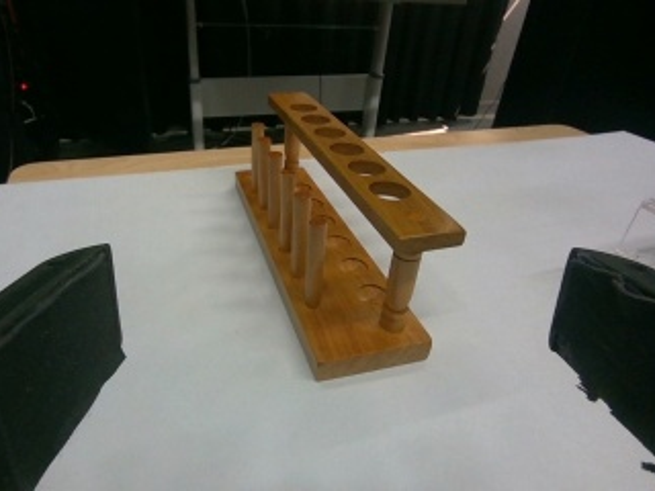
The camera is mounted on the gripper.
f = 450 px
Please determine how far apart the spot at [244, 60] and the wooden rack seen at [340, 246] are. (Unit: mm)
It comes to 1838 millimeters.
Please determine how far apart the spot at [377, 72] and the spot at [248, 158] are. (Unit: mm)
It comes to 1459 millimeters.
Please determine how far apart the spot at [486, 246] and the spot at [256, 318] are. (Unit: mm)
It comes to 203 millimeters.
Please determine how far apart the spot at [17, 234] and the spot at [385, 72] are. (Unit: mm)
It comes to 2301 millimeters.
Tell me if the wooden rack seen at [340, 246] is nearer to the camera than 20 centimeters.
no
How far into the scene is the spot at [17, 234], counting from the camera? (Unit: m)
I'd estimate 0.317 meters.
